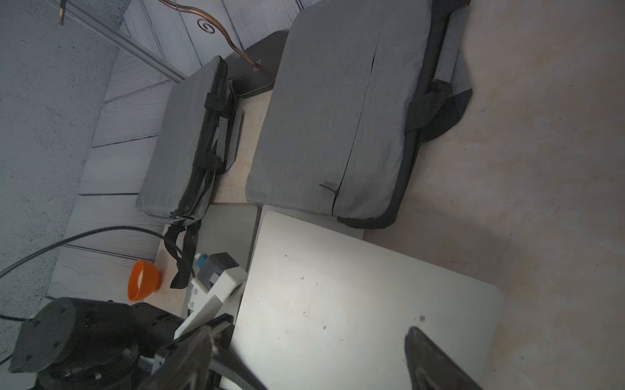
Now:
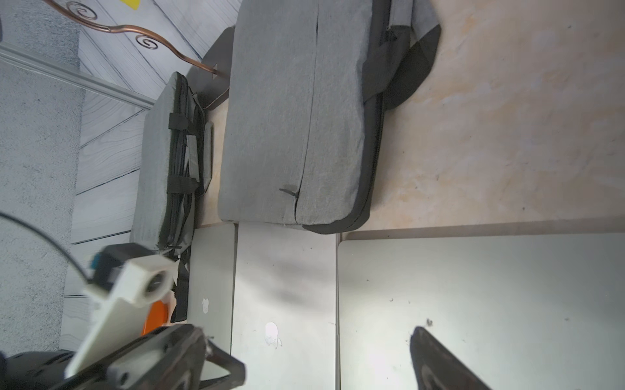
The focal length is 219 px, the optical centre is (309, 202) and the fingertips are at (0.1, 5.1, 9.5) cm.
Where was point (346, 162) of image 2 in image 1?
[384, 175]
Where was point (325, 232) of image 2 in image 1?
[355, 226]
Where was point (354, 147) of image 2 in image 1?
[393, 164]
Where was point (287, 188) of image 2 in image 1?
[327, 185]
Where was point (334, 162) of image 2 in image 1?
[374, 173]
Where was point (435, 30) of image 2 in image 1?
[467, 92]
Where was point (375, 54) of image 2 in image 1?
[421, 98]
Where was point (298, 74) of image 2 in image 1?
[348, 93]
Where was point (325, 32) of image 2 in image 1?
[379, 67]
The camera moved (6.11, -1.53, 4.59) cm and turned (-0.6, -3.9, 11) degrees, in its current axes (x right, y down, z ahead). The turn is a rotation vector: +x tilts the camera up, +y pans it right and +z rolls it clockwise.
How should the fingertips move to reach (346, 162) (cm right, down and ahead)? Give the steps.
Same point in image 1: (384, 175)
Lens distortion: small
With the camera's turn undone = (384, 175) rotated by (0.6, 3.9, -11) degrees = (394, 156)
Disparity in x = 394 - 346 = 48 px
Pixels from centre = 394 - 309 = 85 px
Depth = (focal length * move right - pixels from centre * move ahead) / disparity = (219 * 6.11 - 85 * 4.59) / 48 = (1338.09 - 390.15) / 48 = 947.94 / 48 = 19.7 cm
Right of the camera ~ 3.4 cm
Down from the camera ~ -3.4 cm
Offset = (right, down, depth) - fingertips = (3.4, -3.4, 19.7) - (0.1, 5.1, 9.5) = (3.3, -8.5, 10.2) cm
Between the fingers? no
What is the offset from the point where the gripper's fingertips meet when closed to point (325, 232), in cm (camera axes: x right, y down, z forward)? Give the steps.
Same point in image 1: (355, 226)
Lens distortion: small
With the camera's turn undone = (355, 226) rotated by (0.6, 3.9, -11) degrees = (374, 213)
Disparity in x = 374 - 325 = 49 px
Pixels from centre = 374 - 309 = 65 px
Depth = (focal length * move right - pixels from centre * move ahead) / disparity = (219 * 6.11 - 65 * 4.59) / 49 = (1338.09 - 298.35) / 49 = 1039.74 / 49 = 21.2 cm
Right of the camera ~ 1.5 cm
Down from the camera ~ 2.7 cm
Offset = (right, down, depth) - fingertips = (1.5, 2.7, 21.2) - (0.1, 5.1, 9.5) = (1.4, -2.4, 11.7) cm
Between the fingers? no
